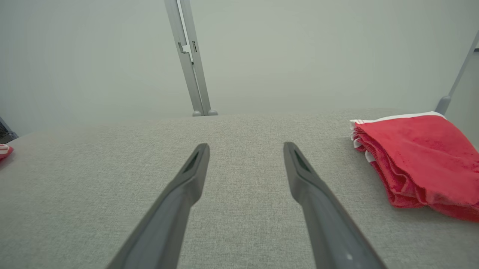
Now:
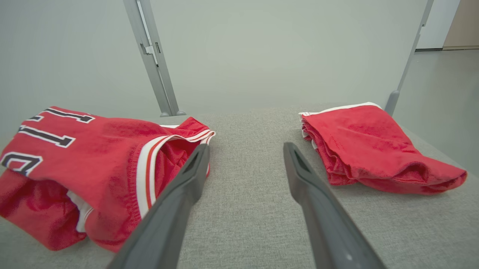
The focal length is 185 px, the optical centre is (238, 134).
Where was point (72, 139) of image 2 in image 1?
moved
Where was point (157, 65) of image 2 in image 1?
[192, 62]
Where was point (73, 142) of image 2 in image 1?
moved
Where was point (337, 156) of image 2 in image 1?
[407, 176]
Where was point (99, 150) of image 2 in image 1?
moved
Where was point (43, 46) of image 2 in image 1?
[88, 43]
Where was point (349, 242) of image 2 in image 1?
on the gripper
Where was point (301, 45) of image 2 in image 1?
[343, 44]
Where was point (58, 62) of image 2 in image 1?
[101, 59]
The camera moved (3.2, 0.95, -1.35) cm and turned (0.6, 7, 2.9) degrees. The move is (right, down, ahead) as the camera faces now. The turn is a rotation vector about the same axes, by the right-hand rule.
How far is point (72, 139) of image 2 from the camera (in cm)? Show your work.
Same point in image 1: it moved, so can't triangulate
Estimated depth ≈ 17.0 cm
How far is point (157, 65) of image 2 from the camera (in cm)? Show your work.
Same point in image 1: (192, 62)
Lens distortion: small
Corrected for the turn = (192, 62) rotated by (-0.6, -7, -2.9) degrees = (164, 64)
Disparity in x = 164 - 157 = 7 px, too small to triangulate
Estimated depth ≈ 66.1 cm
